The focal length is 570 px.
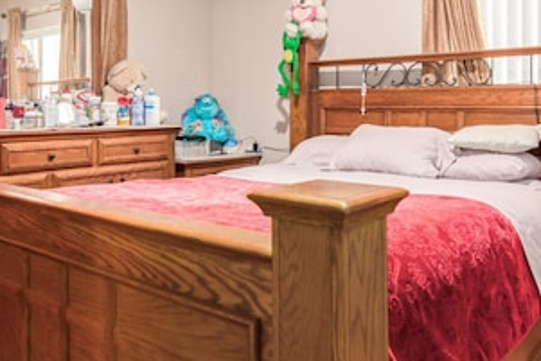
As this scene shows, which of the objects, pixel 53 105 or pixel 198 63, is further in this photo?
pixel 198 63

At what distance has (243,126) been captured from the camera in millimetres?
4245

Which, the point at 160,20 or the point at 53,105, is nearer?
the point at 53,105

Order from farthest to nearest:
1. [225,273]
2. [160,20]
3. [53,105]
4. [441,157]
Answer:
[160,20], [53,105], [441,157], [225,273]

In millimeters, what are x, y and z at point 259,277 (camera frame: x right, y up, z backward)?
(-19, -165, -1022)

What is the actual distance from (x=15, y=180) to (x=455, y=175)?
2.10 metres

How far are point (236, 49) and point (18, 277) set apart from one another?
9.46 ft

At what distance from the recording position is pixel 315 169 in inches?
118

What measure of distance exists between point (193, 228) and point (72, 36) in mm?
2775

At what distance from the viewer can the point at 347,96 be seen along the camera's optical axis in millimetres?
3419

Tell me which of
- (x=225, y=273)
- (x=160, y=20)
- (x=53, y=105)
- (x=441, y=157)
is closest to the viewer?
(x=225, y=273)

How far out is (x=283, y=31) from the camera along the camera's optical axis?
3.93 metres

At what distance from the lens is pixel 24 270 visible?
1647 mm

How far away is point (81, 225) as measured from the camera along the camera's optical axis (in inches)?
55.9

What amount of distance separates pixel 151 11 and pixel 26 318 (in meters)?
2.78

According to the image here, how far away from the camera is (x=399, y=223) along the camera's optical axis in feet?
5.18

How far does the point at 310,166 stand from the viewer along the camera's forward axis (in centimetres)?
312

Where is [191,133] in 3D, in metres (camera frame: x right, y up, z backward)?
(-0.56, 0.35, -4.03)

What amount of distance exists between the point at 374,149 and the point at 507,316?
1.24m

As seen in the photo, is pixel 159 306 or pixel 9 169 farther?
pixel 9 169

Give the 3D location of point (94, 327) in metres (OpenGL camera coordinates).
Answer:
(-0.42, -0.35, -1.43)

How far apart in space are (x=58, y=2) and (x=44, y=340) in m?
2.47

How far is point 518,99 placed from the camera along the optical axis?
2.76 m
